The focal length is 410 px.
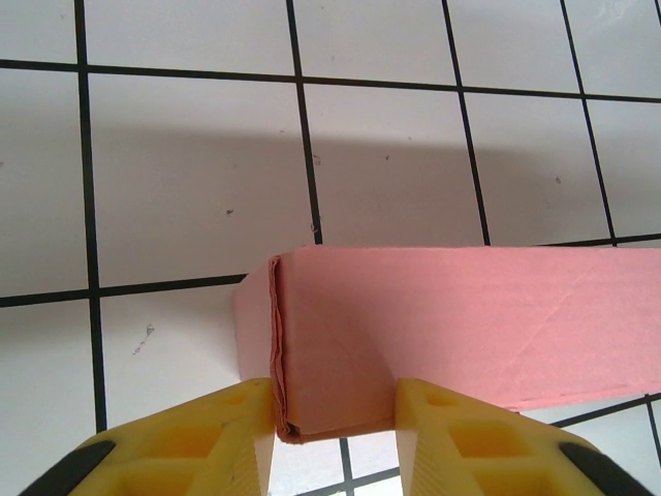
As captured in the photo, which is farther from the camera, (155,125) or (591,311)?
(155,125)

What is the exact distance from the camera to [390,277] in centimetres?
9.6

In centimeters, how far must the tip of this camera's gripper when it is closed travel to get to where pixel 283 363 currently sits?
1.6

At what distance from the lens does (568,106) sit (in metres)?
0.270

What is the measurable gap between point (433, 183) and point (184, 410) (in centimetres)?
18.7

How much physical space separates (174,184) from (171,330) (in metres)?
0.065

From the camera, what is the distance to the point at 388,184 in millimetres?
219

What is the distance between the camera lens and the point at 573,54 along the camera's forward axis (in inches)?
11.00

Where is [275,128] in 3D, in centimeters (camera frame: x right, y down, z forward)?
(-2.7, -6.1, 20.4)

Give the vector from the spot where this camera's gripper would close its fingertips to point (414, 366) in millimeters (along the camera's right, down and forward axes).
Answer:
(19, -7, 1)

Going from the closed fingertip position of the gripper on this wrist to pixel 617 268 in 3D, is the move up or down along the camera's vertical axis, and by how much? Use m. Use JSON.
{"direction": "up", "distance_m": 0.029}

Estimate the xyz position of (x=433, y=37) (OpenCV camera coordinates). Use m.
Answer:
(0.063, -0.128, 0.244)

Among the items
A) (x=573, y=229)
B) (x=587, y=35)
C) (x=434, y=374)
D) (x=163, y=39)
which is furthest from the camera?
(x=587, y=35)

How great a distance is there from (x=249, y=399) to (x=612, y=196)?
0.287 meters

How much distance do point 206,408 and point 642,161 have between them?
1.094ft

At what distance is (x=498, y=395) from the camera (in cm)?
10.1

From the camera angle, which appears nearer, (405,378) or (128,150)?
(405,378)

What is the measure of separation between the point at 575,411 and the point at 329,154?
0.202m

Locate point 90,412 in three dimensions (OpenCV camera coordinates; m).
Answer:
(-0.095, 0.065, 0.161)

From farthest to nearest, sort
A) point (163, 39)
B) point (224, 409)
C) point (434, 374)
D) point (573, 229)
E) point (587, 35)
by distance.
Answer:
1. point (587, 35)
2. point (573, 229)
3. point (163, 39)
4. point (434, 374)
5. point (224, 409)

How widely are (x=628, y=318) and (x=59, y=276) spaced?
0.663 ft

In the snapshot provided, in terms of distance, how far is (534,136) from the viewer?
25.6 cm

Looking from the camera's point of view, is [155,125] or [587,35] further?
[587,35]

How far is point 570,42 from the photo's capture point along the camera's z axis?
0.280 metres

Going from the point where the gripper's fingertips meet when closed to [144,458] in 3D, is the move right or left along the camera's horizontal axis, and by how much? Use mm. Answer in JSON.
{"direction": "left", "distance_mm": 29}

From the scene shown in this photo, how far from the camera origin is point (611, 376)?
0.112m

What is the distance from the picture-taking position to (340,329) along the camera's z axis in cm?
9.1
